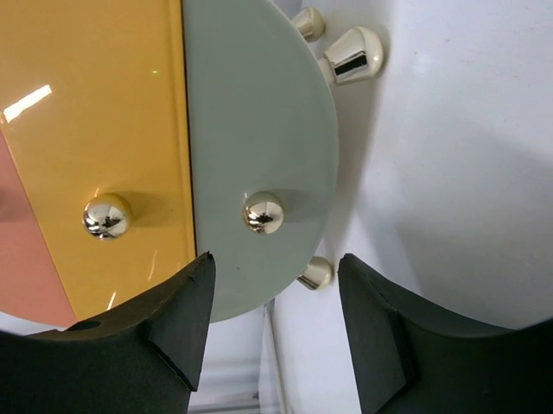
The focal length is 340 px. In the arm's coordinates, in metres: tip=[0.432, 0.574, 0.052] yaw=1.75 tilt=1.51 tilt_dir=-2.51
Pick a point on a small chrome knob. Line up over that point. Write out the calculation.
Small chrome knob: at (108, 216)
Where the gripper would land: (400, 261)
Offset right in the image ~ -0.020 m
Offset up in the image ~ 0.023 m
Image right, in the arm's axes = (cos(yaw), sin(yaw)) = (cos(1.75), sin(1.75)) = (-0.178, 0.984)
Image up, in the arm's axes = (-sin(yaw), cos(yaw)) = (-0.984, -0.178)
Move = offset right * image right + offset up * image up = -0.020 * (-0.178, 0.984) + 0.023 * (-0.984, -0.178) = (-0.019, -0.024) m
New position = tip + move = (0.432, 0.574) + (-0.019, -0.024) = (0.413, 0.550) m
Distance to move = sqrt((-0.019)**2 + (-0.024)**2) = 0.031 m
Lined up before the move (within 0.02 m)? 0.031 >= 0.02, so no
